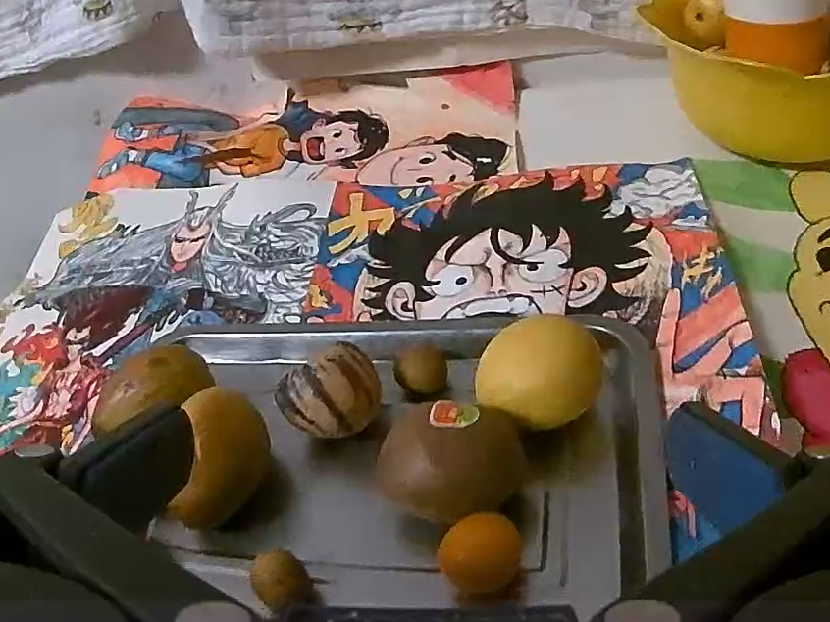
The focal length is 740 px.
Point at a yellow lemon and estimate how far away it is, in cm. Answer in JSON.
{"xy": [540, 371], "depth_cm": 33.6}
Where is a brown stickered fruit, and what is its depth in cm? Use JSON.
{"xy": [449, 461], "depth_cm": 30.4}
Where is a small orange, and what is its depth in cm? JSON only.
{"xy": [479, 548], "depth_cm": 28.0}
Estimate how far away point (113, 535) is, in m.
0.067
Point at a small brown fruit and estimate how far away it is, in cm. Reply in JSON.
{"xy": [280, 578], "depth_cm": 28.5}
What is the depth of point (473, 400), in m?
0.383
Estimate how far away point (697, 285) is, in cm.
40.0
